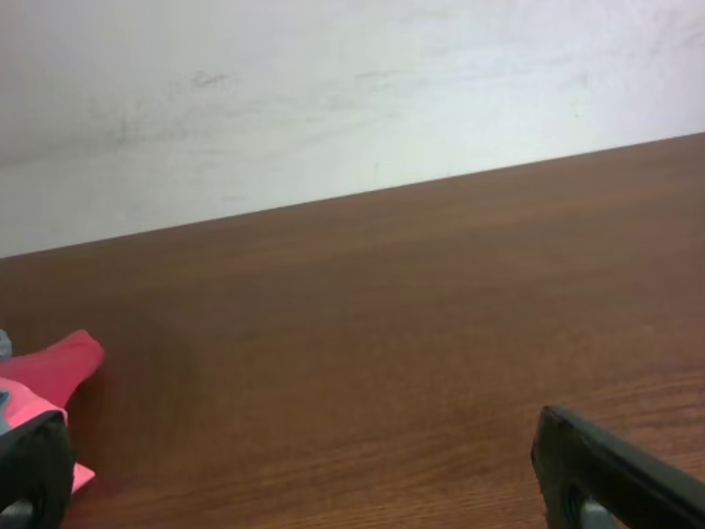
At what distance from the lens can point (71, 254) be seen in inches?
21.97

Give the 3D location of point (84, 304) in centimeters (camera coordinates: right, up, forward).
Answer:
(-27.0, -4.1, 45.5)

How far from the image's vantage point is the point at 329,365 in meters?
0.354

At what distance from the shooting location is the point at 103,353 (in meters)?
0.373

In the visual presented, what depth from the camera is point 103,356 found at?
374mm

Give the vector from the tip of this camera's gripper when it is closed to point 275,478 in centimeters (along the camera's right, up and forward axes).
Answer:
(-3.5, -9.1, 18.1)

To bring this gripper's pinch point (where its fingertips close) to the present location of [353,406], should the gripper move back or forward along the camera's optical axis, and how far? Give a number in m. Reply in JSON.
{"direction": "forward", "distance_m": 0.224}

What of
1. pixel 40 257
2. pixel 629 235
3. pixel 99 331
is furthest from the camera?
pixel 40 257

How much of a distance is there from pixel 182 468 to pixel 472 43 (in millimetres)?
531

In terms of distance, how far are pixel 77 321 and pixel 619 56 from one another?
682 mm

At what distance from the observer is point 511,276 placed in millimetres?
432

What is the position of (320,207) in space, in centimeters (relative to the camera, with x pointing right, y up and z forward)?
(-4.1, 7.1, 59.7)

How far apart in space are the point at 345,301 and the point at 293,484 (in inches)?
7.01

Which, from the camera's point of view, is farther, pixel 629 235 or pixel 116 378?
pixel 629 235

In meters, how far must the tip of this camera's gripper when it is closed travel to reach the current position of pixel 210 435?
0.239

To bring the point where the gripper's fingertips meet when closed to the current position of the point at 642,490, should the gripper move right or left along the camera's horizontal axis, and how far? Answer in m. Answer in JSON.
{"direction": "right", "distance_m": 0.050}

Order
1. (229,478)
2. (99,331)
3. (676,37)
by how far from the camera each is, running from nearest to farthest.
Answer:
(229,478)
(99,331)
(676,37)

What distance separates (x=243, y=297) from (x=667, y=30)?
1.937ft

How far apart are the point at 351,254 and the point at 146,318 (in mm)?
209

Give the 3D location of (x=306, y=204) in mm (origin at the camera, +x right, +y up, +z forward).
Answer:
(-60, 76, 611)

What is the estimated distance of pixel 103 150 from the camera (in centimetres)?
53.9

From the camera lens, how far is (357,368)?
349mm

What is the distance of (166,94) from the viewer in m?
0.525

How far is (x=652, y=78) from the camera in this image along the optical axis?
62.8 centimetres

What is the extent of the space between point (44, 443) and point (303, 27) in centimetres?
52.9

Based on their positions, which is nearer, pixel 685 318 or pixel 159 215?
pixel 685 318

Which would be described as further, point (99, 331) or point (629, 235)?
point (629, 235)
